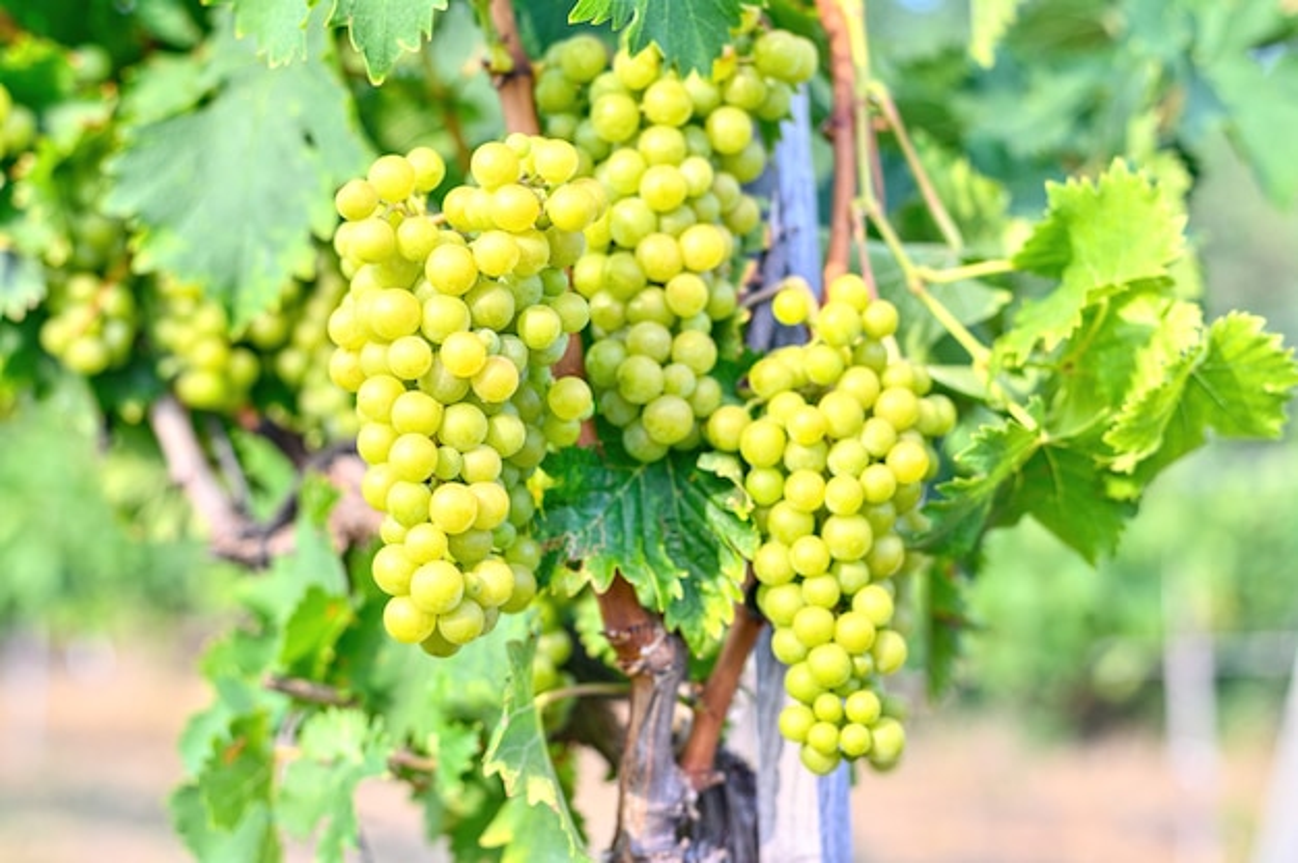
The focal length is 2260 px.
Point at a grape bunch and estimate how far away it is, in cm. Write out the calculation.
Position in the image: (461, 372)
Endpoints: (440, 654), (477, 148)
Size in the image = √((477 − 440)² + (654 − 148)²) = 507 px
True size ≈ 17.4 cm
Depth = focal length × true size / size in the image = 2260 × 17.4 / 507 = 77.6 cm
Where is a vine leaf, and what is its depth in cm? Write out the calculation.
Position in the image: (239, 177)
Endpoints: (166, 270), (326, 65)
Size in the image = √((326 − 166)² + (270 − 65)²) = 260 px
True size ≈ 12.4 cm
Depth = focal length × true size / size in the image = 2260 × 12.4 / 260 = 107.8 cm
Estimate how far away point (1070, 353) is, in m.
0.919
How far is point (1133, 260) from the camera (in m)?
0.900
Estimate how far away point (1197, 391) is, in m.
0.886
